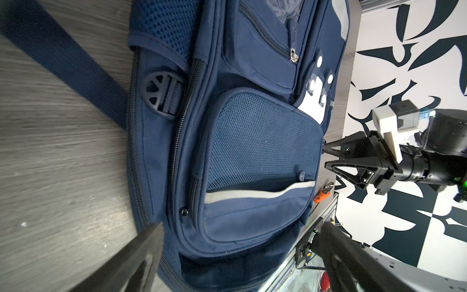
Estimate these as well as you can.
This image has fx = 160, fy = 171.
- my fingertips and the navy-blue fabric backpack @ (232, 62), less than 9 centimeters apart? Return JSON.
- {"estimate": false}
